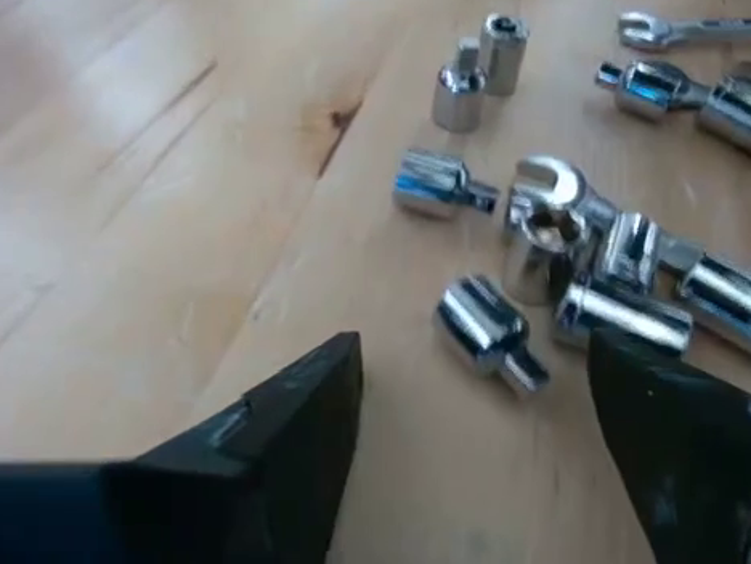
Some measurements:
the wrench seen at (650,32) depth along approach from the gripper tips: 13 cm
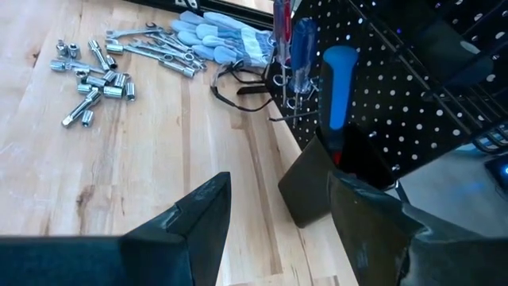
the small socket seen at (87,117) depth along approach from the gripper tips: 26 cm
